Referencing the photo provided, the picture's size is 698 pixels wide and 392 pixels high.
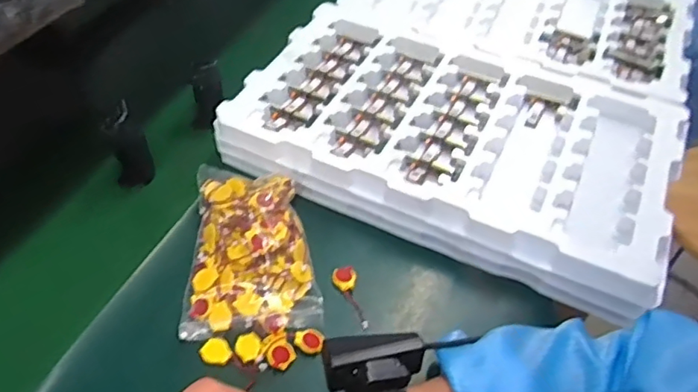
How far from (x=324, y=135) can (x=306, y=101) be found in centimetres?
6.6

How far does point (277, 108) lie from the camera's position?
58.0cm

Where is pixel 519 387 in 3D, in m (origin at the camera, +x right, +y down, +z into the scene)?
(0.112, 0.125, 0.361)

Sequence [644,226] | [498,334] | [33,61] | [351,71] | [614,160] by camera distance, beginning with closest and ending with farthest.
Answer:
1. [498,334]
2. [644,226]
3. [614,160]
4. [351,71]
5. [33,61]

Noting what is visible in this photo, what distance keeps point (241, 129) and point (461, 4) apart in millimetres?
375

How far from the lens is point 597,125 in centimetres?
56.8

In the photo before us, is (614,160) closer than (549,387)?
No

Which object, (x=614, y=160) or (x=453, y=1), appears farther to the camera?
(x=453, y=1)

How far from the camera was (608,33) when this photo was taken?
2.273ft

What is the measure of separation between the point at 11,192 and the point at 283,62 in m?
0.388

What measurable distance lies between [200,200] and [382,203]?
0.173 metres

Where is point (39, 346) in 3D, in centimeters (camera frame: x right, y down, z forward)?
(-29.0, 14.1, 51.7)

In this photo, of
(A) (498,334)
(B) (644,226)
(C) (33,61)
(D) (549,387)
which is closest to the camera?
(D) (549,387)

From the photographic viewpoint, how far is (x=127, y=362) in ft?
1.440

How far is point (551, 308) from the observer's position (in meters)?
0.490

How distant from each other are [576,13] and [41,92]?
708mm

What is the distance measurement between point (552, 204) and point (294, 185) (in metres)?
0.243

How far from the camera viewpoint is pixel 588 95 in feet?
1.913

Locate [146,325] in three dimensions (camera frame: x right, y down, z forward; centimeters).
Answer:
(-16.8, 10.7, 45.7)

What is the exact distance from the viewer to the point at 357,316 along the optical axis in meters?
0.473

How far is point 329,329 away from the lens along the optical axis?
1.522 feet

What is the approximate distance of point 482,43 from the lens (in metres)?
0.668

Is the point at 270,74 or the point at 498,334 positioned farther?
the point at 270,74
